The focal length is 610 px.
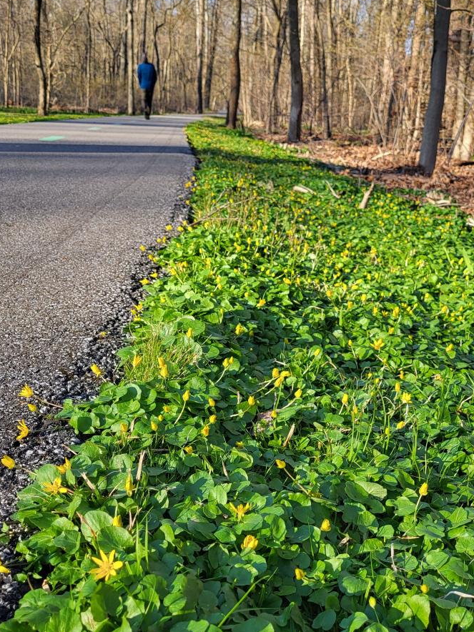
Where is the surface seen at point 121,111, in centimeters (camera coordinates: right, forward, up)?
(-816, 4361, 1435)

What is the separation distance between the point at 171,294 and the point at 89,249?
3.72 feet

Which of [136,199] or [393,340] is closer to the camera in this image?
[393,340]

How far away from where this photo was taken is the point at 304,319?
13.2 feet

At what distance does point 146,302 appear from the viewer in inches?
142

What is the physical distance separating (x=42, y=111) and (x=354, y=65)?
1197cm

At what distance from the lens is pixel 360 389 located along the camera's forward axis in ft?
10.6

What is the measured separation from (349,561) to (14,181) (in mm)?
6009

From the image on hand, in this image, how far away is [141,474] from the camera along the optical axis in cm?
197

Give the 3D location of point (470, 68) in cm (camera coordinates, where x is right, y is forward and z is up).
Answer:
(521, 1387, 550)

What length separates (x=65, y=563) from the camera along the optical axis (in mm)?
1629

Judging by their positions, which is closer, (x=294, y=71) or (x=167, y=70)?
(x=294, y=71)

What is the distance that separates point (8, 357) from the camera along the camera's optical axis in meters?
2.71

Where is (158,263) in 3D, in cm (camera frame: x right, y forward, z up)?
(-56, 440, 37)

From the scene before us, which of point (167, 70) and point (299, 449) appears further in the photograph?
point (167, 70)

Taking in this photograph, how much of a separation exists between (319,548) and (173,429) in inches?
28.4

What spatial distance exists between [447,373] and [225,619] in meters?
2.52

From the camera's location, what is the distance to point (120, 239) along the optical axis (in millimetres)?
4908

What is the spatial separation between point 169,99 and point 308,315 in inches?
2707

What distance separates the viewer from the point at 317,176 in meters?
10.6

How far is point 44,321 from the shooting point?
3157 millimetres

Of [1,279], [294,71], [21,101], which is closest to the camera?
[1,279]

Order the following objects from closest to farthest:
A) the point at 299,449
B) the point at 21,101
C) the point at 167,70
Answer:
the point at 299,449
the point at 21,101
the point at 167,70
